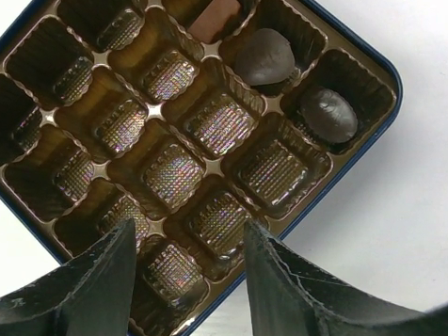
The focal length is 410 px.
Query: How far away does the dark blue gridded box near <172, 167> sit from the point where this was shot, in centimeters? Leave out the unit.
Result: 25.0
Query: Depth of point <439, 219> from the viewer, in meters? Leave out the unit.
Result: 0.242
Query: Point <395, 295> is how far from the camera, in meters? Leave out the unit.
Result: 0.239
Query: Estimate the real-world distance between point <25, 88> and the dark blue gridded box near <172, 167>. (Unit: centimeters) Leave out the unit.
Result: 9.7
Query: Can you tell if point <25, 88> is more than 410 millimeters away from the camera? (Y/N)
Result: N
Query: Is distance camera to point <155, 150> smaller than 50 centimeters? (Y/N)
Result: Y
